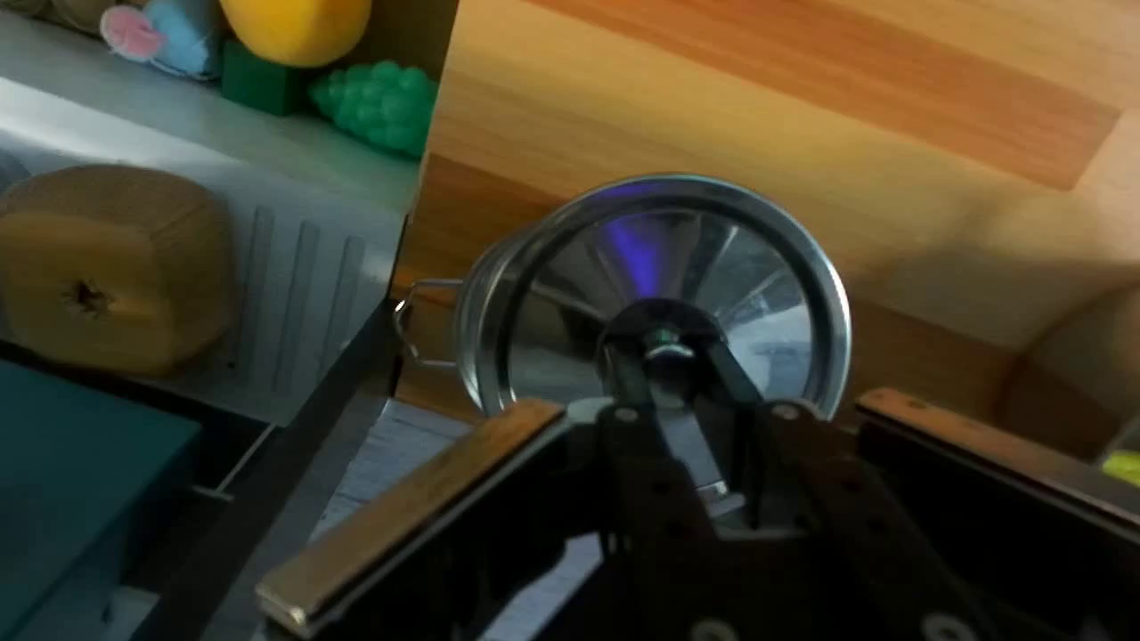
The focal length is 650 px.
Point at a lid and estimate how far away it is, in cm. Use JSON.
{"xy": [679, 239], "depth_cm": 17.6}
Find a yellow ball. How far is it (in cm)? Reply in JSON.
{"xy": [298, 32], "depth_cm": 28.2}
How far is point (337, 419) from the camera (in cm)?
21.0
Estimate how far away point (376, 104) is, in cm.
30.9
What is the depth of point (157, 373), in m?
0.23
